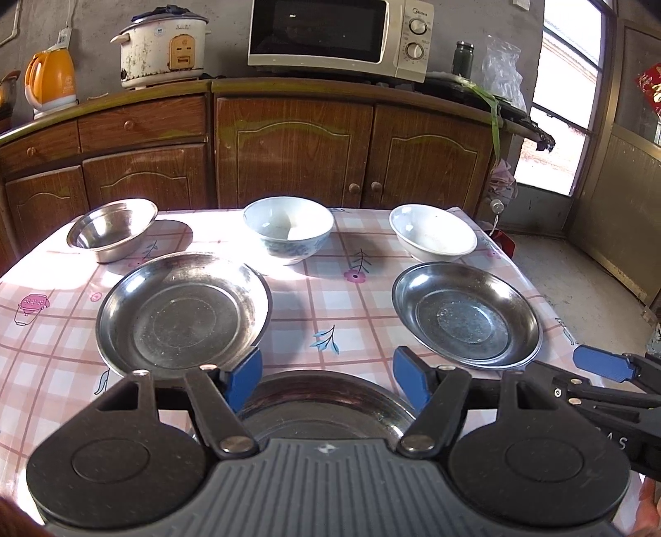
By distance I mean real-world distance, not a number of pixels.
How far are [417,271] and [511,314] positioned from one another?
0.156m

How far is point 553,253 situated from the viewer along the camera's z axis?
161.0 centimetres

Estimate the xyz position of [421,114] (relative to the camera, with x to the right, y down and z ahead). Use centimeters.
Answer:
(23.2, -42.3, 66.8)

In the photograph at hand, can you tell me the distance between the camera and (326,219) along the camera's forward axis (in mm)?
442

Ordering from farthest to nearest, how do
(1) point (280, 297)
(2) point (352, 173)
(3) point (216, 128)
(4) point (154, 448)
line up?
1. (2) point (352, 173)
2. (3) point (216, 128)
3. (1) point (280, 297)
4. (4) point (154, 448)

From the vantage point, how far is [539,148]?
0.707 metres

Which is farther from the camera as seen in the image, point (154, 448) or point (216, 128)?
point (216, 128)

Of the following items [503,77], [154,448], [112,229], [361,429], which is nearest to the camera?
[154,448]

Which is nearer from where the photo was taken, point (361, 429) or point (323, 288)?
point (361, 429)

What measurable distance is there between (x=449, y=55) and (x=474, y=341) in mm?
1211

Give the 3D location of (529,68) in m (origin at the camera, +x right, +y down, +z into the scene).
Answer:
(0.972, -1.038, 0.979)

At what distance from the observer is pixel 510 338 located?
0.359 meters

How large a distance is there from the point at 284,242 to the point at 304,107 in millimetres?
434

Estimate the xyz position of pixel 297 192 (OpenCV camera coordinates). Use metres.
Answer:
(-0.080, -0.227, 0.752)

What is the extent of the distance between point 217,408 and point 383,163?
0.764 metres

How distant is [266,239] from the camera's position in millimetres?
377

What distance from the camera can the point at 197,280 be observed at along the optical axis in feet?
1.260

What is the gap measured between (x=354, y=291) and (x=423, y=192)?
1.701 ft

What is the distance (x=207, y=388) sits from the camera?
0.085 m

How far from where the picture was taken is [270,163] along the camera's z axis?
0.699 m

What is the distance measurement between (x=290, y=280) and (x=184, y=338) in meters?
0.163

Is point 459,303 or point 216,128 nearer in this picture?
point 459,303

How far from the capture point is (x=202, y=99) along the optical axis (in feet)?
1.883
